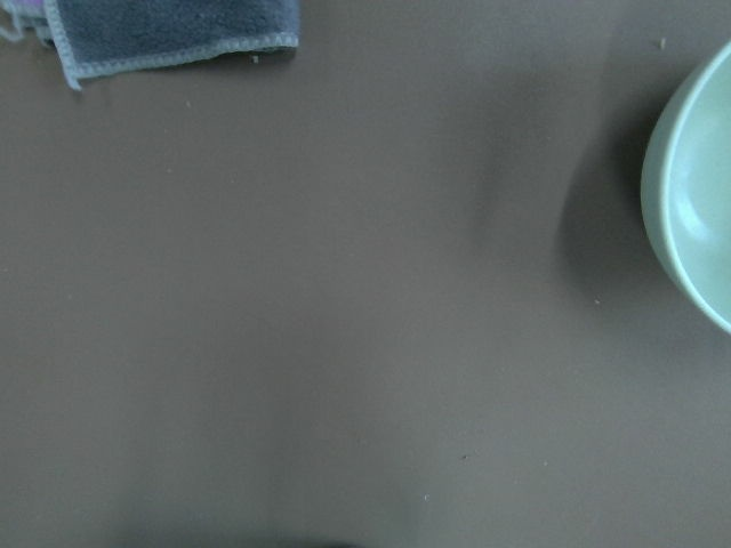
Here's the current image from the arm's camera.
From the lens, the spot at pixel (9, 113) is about 24.6 centimetres away.
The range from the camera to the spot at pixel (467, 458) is 27.4 centimetres.
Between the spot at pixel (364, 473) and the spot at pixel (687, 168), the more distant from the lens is the spot at pixel (364, 473).
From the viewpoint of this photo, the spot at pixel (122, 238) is 25.6 centimetres away.
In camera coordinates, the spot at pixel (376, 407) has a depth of 26.9 centimetres.
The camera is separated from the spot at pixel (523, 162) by 24.5 centimetres.
